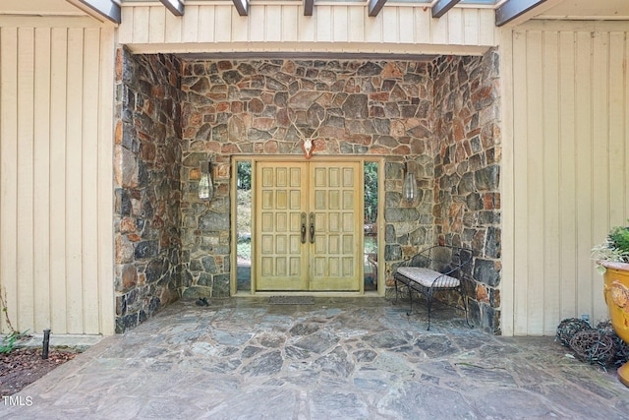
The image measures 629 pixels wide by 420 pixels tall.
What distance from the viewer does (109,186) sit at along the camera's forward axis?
115 inches

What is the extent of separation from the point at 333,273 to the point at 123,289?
8.46 ft

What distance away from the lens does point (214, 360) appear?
2.42 metres

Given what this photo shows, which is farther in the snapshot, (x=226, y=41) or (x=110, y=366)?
(x=226, y=41)

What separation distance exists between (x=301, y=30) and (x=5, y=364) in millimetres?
3738

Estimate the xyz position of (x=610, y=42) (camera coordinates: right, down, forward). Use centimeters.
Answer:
(281, -159, 291)

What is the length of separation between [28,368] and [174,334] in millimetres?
1026

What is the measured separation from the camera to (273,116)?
14.0 ft

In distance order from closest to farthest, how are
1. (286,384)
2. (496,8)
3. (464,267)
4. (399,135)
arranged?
(286,384) < (496,8) < (464,267) < (399,135)

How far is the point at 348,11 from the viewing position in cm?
288

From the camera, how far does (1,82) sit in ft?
9.48

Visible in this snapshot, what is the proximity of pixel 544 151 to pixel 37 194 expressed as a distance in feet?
15.8

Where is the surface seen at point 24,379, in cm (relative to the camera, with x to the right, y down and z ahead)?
(-208, 121, 220)

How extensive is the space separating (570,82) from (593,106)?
1.03ft

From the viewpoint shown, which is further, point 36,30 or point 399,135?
point 399,135

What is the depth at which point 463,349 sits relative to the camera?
2.60 m

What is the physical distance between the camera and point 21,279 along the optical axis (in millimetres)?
2910

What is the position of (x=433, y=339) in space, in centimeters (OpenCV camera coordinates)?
(109, 119, 280)

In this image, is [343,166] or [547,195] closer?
[547,195]

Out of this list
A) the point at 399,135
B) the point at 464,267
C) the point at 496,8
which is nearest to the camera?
the point at 496,8

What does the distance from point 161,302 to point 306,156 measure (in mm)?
2577

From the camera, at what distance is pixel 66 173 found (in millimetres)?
2908

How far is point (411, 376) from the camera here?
2.18 meters
